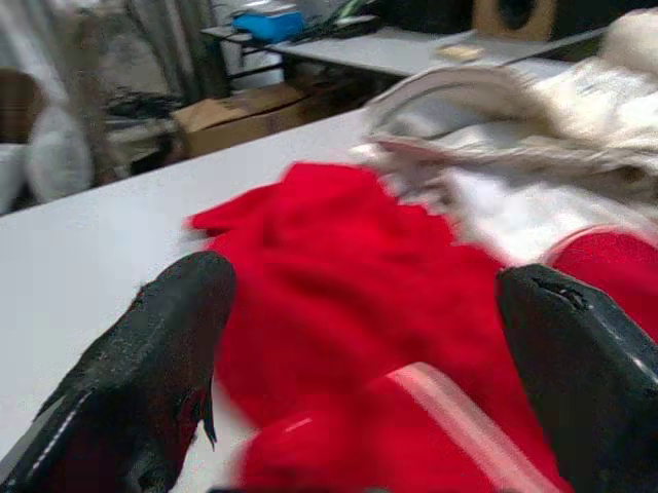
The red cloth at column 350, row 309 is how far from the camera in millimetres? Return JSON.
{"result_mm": 212}
